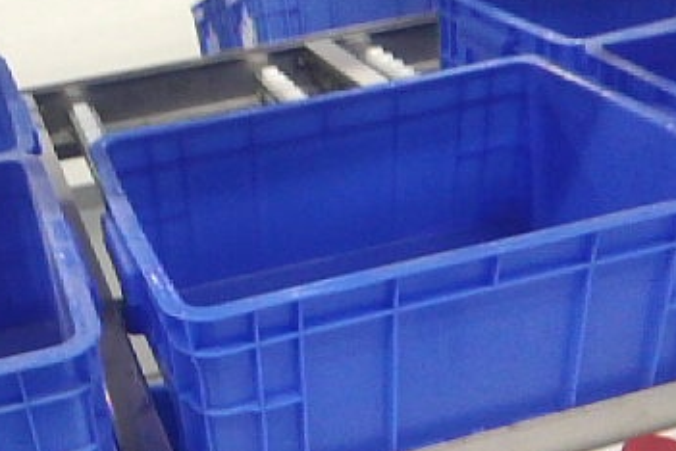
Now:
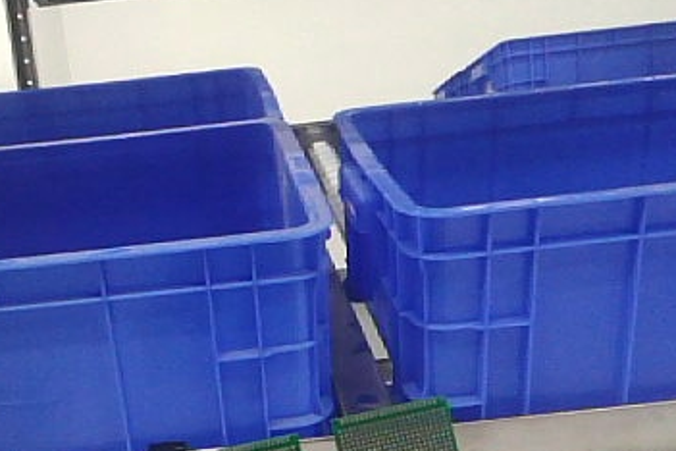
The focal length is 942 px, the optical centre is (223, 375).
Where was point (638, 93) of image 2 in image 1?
[384, 100]
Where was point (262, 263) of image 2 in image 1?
[32, 386]
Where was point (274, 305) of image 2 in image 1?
[50, 418]
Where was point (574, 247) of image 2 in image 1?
[337, 327]
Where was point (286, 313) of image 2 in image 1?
[63, 422]
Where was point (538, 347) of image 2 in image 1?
[312, 414]
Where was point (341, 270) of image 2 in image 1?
[117, 298]
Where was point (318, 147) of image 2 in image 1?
[79, 110]
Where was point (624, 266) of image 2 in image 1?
[383, 337]
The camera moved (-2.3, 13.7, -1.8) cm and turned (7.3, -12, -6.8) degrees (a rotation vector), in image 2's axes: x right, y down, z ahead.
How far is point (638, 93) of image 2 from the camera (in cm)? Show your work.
In image 1: (384, 100)
Lens distortion: small
Corrected for the turn = (384, 100) rotated by (-7.3, 12, 6.8) degrees = (616, 247)
Shift in y = 247 - 93 = 154 px
Pixels from centre = 247 - 375 = -128 px
Depth = (focal length * move down - pixels from centre * move ahead) / shift = (942 * 13.7 - (-128) * (-1.8)) / 154 = (12905.4 - 230.4) / 154 = 12675 / 154 = 82.3 cm
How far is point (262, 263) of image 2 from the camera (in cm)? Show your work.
In image 1: (32, 386)
Lens distortion: small
Corrected for the turn = (32, 386) rotated by (-7.3, 12, 6.8) degrees = (224, 495)
Shift in y = 495 - 263 = 232 px
Pixels from centre = 495 - 375 = 120 px
Depth = (focal length * move down - pixels from centre * move ahead) / shift = (942 * 13.7 - 120 * (-1.8)) / 232 = (12905.4 - (-216)) / 232 = 13121.4 / 232 = 56.6 cm
